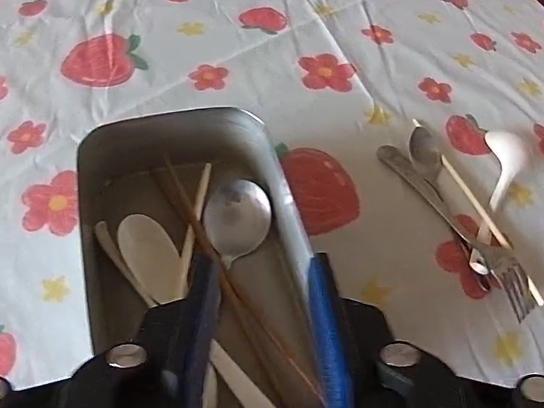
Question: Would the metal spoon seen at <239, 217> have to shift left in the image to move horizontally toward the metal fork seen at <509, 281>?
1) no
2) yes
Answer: 1)

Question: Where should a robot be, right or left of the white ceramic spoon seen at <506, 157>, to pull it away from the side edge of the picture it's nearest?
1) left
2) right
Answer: 1)

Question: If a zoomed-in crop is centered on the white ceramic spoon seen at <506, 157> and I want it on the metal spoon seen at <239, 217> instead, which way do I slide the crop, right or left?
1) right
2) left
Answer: 2)

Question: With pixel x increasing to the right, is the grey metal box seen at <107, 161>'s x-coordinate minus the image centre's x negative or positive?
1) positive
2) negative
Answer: 2)

